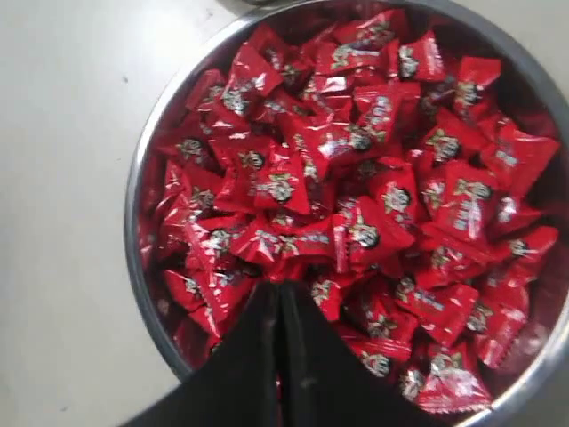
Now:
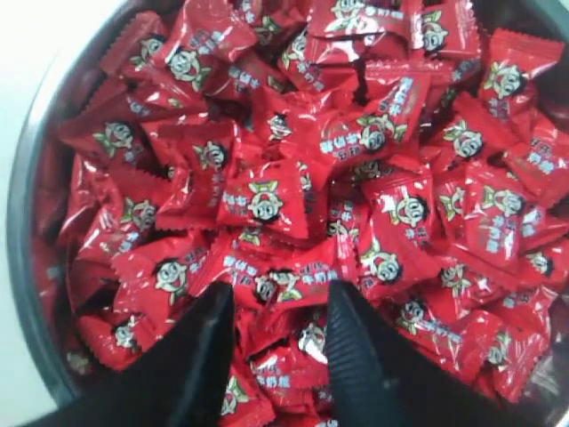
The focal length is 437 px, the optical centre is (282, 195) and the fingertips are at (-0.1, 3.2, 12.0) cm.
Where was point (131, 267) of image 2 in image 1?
[194, 232]
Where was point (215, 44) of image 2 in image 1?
[253, 85]
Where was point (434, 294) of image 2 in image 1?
[422, 270]
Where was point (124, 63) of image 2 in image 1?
[199, 102]
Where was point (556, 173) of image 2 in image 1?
[519, 166]
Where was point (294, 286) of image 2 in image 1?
[293, 242]
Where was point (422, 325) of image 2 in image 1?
[412, 295]
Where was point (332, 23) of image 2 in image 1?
[332, 64]
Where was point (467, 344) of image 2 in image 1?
[448, 312]
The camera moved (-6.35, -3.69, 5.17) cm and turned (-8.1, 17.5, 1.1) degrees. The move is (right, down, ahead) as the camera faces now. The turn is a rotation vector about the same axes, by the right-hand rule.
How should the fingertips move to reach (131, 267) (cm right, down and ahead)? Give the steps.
Same point in image 1: (194, 232)
Lens distortion: small
With the camera's turn undone = (194, 232) rotated by (8.1, -17.5, -1.1) degrees = (41, 174)
Shift in y = 174 - 267 = -93 px
Pixels from centre = 174 - 195 = -21 px
Depth = (focal length × move down - pixels from centre × move ahead) / shift = (437 × (-3.69) - (-21) × 5.17) / (-93) = (-1612.53 - (-108.57)) / (-93) = -1503.96 / (-93) = 16.2 cm
Right of the camera = (x - centre x) × depth / focal length = (131 - 282) × 16.2 / 437 = -5.6 cm
Down from the camera = (y - centre y) × depth / focal length = (267 - 195) × 16.2 / 437 = 2.7 cm
Offset = (right, down, depth) - fingertips = (-5.6, 2.7, 16.2) - (-0.1, 3.2, 12.0) = (-5.5, -0.5, 4.2) cm
If I closed now, would that point be between the fingertips? no
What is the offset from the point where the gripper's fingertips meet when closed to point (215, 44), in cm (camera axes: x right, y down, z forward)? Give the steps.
Same point in image 1: (253, 85)
Lens distortion: small
With the camera's turn undone = (253, 85) rotated by (8.1, -17.5, -1.1) degrees = (103, 7)
Shift in x = 103 - 215 = -112 px
Pixels from centre = 103 - 282 = -179 px
Depth = (focal length × move right - pixels from centre × move ahead) / shift = (437 × (-6.35) - (-179) × 5.17) / (-112) = (-2774.95 - (-925.43)) / (-112) = -1849.52 / (-112) = 16.5 cm
Right of the camera = (x - centre x) × depth / focal length = (215 - 282) × 16.5 / 437 = -2.5 cm
Down from the camera = (y - centre y) × depth / focal length = (44 - 195) × 16.5 / 437 = -5.7 cm
Offset = (right, down, depth) - fingertips = (-2.5, -5.7, 16.5) - (-0.1, 3.2, 12.0) = (-2.4, -8.9, 4.5) cm
If I closed now, would that point be between the fingertips? no
